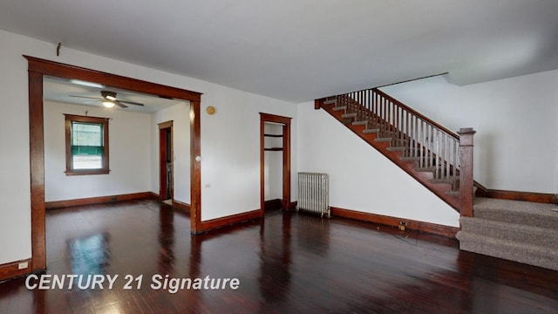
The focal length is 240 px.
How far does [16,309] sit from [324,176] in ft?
15.8

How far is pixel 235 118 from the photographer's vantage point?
482cm

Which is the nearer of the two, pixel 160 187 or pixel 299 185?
pixel 299 185

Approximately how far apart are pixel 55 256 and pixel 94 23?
298 cm

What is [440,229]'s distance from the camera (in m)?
4.06

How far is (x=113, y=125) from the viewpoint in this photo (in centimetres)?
693

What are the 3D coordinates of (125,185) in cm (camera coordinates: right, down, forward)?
(-455, 84, 712)

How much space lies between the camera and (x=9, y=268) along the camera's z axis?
8.49ft

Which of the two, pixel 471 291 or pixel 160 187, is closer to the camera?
pixel 471 291

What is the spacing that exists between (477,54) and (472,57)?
3.6 inches

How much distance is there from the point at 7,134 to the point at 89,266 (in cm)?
172

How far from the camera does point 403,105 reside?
4469 millimetres

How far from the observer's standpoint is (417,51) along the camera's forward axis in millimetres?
3033

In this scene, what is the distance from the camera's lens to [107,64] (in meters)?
3.24

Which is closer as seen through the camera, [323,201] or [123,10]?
[123,10]

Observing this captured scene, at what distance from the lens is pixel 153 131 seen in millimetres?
7543

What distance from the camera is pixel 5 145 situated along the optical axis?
8.48 ft

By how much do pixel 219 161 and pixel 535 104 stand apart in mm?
5503

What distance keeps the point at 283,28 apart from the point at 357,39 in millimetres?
880

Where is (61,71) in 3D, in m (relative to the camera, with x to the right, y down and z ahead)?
(-2.62, -1.02, 2.90)

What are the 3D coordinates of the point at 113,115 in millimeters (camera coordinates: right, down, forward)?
(-4732, -1186, 6902)

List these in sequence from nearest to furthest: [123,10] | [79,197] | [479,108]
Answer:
[123,10] → [479,108] → [79,197]

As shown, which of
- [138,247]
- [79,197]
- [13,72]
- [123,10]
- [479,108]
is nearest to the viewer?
[123,10]
